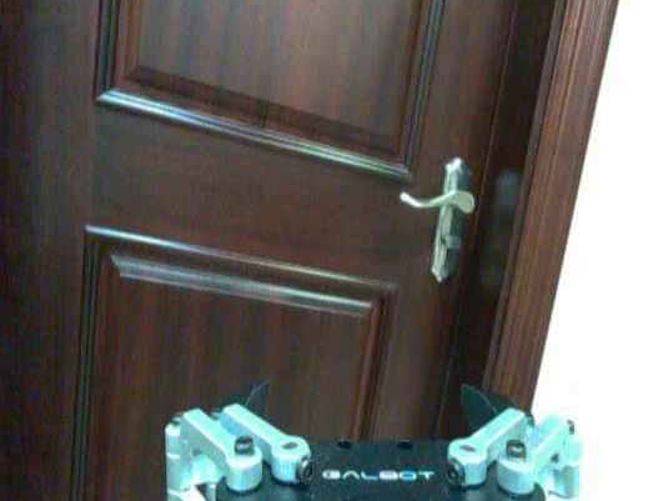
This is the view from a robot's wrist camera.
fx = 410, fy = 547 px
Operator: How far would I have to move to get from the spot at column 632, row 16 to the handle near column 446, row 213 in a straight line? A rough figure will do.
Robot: Close to 32 centimetres.
